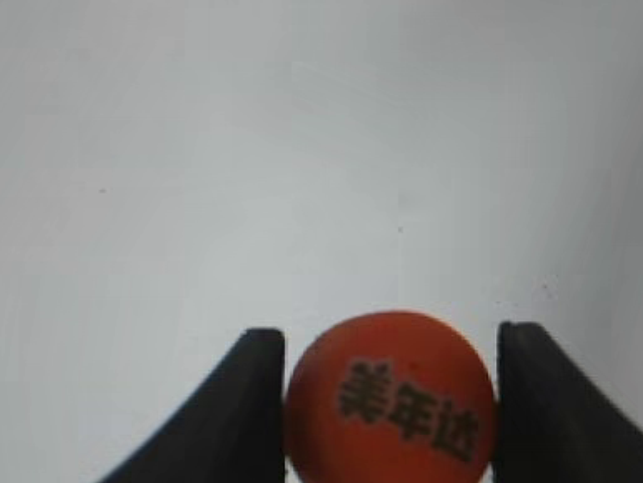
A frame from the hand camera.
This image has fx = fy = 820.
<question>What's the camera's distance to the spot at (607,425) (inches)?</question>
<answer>3.5 inches</answer>
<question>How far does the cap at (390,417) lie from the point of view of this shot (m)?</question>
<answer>0.105 metres</answer>
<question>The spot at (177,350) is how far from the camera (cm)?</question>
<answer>28.6 centimetres</answer>
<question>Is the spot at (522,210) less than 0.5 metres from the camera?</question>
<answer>yes</answer>
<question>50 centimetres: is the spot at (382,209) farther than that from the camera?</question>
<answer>no</answer>
